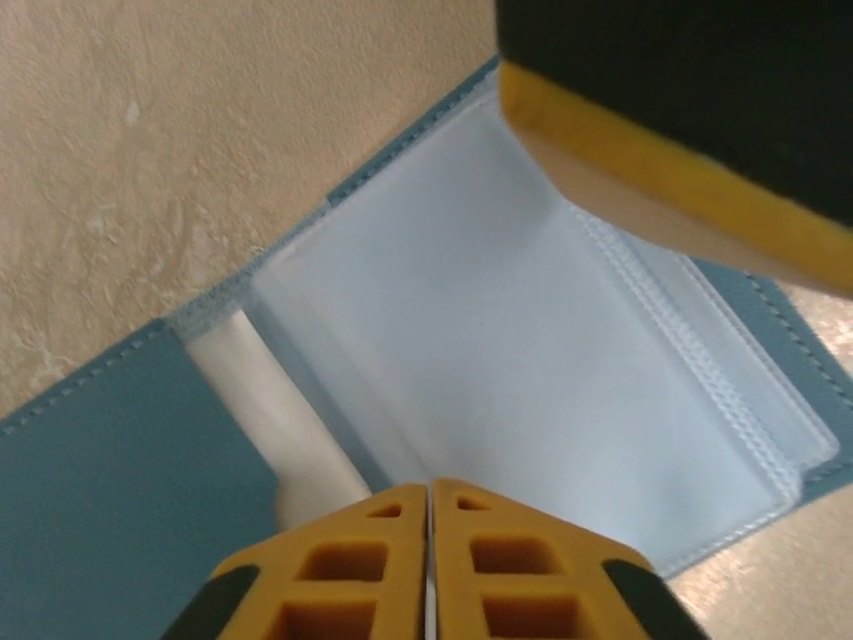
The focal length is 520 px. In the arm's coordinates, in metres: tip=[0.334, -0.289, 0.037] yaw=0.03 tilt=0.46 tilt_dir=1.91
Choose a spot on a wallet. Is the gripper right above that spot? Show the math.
Wallet: at (448, 323)
Going straight down, the gripper lands at: (437, 475)
Error right in the picture ≈ 0.002 m
Error up in the picture ≈ 0.033 m
Picture right, in the arm's axes = (cos(yaw), sin(yaw)) = (cos(0.03), sin(0.03)) = (1.000, 0.030)
Picture up, in the arm's axes = (-sin(yaw), cos(yaw)) = (-0.030, 1.000)
Move = error right · picture right + error up · picture up = 0.002 · (1.000, 0.030) + 0.033 · (-0.030, 1.000) = (0.001, 0.033) m
New position = tip + move = (0.334, -0.289) + (0.001, 0.033) = (0.335, -0.256) m
Length of the move = √(0.001² + 0.033²) = 0.033 m
Lined up (within 0.02 m)? 0.033 ≥ 0.02, so no
